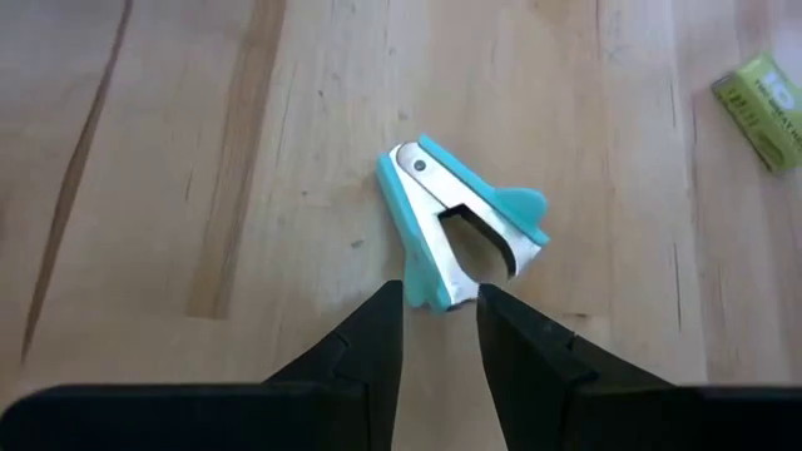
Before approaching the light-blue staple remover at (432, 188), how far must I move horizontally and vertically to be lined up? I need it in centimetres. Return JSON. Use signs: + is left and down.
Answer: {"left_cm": 0.2, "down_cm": -2.5}
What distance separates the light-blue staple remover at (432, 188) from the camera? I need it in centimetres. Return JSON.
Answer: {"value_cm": 12.3}
